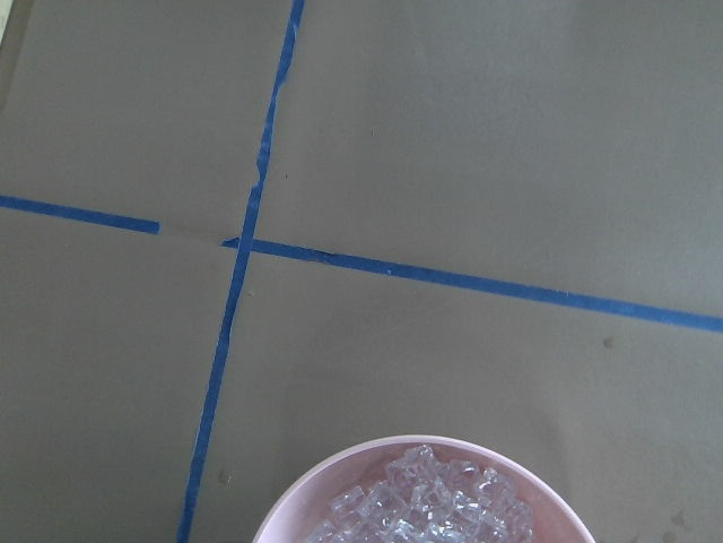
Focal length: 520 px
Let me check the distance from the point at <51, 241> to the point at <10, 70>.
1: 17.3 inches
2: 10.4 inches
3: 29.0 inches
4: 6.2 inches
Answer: 4: 6.2 inches
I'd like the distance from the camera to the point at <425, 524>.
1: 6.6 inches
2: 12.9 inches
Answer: 2: 12.9 inches
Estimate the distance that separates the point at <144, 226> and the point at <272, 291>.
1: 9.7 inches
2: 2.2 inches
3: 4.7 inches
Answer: 3: 4.7 inches
